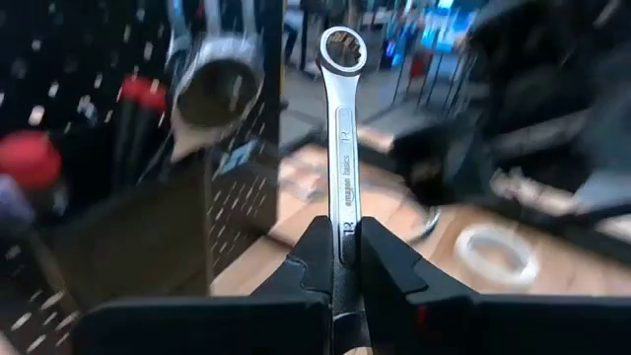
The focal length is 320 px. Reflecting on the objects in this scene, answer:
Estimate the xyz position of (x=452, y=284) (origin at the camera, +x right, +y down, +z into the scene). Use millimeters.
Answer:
(27, 21, 63)

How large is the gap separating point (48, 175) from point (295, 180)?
47.8cm

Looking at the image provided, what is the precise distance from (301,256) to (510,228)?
0.597 meters

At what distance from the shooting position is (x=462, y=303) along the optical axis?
4.4cm

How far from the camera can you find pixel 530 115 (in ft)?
0.601

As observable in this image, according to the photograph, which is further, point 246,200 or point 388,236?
point 246,200

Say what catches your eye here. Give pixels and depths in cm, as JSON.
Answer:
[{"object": "silver wrench", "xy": [341, 148], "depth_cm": 11.3}]

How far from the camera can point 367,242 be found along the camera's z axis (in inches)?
3.47

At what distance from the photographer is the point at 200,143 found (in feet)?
0.514

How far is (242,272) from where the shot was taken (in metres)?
0.430

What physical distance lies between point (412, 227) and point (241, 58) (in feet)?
1.534

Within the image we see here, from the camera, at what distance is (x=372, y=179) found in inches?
26.02

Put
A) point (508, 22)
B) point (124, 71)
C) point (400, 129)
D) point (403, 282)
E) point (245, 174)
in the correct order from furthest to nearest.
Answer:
point (400, 129) > point (245, 174) > point (124, 71) > point (508, 22) > point (403, 282)

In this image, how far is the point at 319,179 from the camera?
2.136 feet

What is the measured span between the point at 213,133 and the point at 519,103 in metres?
0.176

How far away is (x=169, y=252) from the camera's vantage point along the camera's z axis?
7.51 inches

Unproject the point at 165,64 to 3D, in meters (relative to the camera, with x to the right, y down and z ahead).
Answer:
(-0.114, -0.087, 0.237)

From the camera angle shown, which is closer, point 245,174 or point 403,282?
point 403,282
